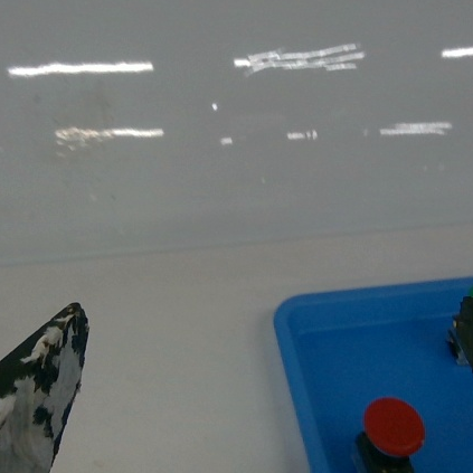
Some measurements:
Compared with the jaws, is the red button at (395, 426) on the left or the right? right
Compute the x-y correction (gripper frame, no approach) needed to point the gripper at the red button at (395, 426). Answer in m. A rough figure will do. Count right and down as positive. [0.09, 0.19]
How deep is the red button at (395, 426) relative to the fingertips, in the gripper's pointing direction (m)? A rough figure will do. 0.10
